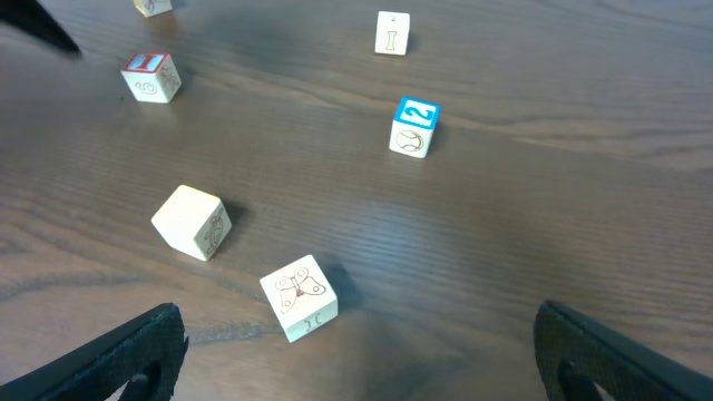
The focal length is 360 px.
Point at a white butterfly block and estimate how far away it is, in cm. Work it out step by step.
Location: (298, 290)
Opposite edges: (286, 266), (317, 327)
Size in the image = sqrt((317 - 286)**2 + (327 - 266)**2) = 68 px
Actual size ~ 3.7 cm
Depth = focal length * actual size / size in the image = 360 * 3.7 / 68 = 19.6 cm
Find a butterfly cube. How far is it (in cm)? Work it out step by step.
Location: (192, 222)
Opposite edges: (165, 201), (221, 241)
Size in the image = sqrt((221 - 165)**2 + (241 - 201)**2) = 69 px
Actual size ~ 4.0 cm
Depth = focal length * actual size / size in the image = 360 * 4.0 / 69 = 20.9 cm
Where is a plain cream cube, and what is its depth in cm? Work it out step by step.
Location: (392, 21)
Opposite edges: (377, 31), (408, 35)
Size in the image = sqrt((408 - 377)**2 + (35 - 31)**2) = 31 px
Actual size ~ 3.0 cm
Depth = focal length * actual size / size in the image = 360 * 3.0 / 31 = 34.8 cm
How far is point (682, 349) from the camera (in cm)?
19.9
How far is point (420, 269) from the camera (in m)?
0.223
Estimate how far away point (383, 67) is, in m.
0.344
